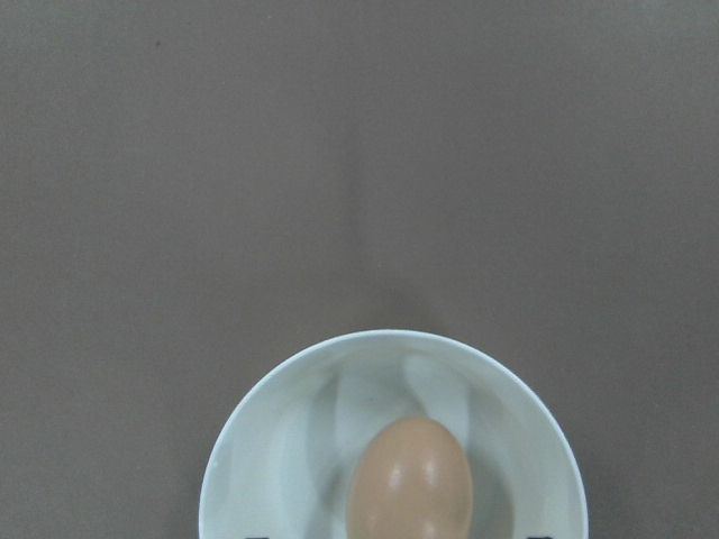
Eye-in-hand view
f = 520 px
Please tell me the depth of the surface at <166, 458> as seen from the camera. 21.4 cm
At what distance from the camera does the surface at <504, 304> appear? 21.1 cm
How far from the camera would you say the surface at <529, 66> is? 21.4 cm
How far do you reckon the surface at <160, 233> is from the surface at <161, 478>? 10.1 cm
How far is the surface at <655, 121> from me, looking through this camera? 21.1 cm
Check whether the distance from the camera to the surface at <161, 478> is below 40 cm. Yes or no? Yes
